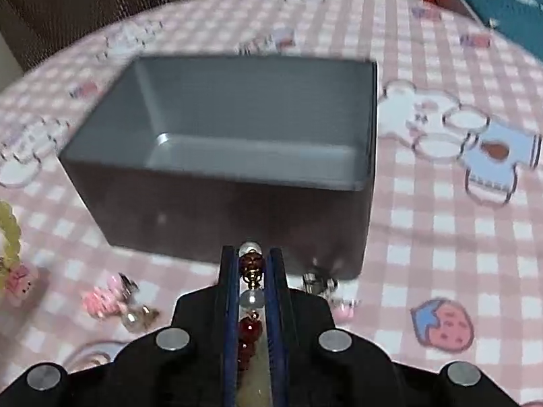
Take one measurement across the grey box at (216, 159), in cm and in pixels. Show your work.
Physical size ≈ 11.5 cm
Opposite edges: (205, 263), (229, 54)
Apparent size = √((229 − 205)² + (263 − 54)²) = 210 px
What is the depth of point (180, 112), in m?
0.268
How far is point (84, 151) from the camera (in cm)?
20.2
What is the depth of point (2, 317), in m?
0.195
